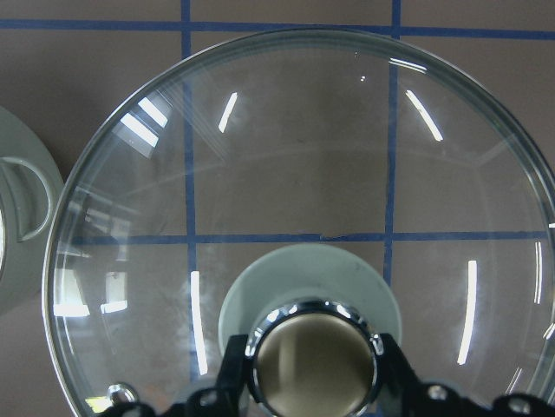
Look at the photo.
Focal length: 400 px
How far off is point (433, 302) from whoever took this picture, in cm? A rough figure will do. 50 centimetres from the camera.
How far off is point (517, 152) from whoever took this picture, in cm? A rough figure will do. 19 centimetres from the camera.
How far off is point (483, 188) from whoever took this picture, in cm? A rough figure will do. 44 centimetres from the camera.
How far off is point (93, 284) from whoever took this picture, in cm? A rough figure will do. 20 centimetres from the camera.
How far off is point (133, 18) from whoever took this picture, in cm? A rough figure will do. 44 centimetres from the camera.
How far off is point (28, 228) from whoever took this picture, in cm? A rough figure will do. 36 centimetres from the camera.
